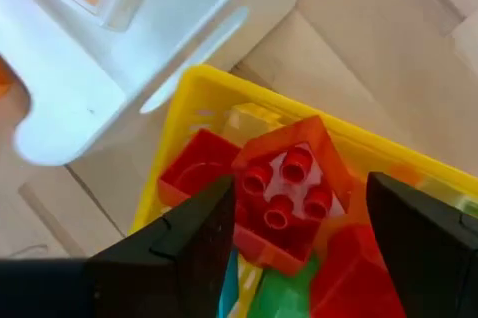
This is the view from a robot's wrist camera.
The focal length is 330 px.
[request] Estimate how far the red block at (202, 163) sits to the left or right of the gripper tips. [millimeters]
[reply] 40 mm left
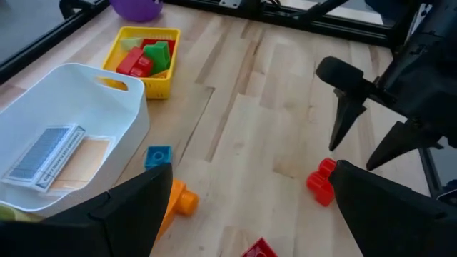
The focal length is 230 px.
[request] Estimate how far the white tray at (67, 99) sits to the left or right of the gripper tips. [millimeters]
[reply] 261 mm left
